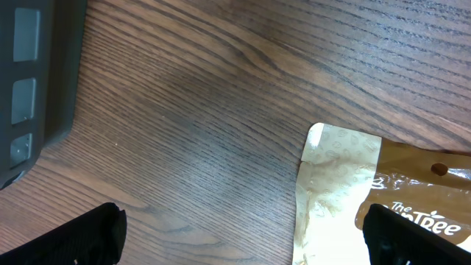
To reach the beige snack pouch, the hand has to go right.
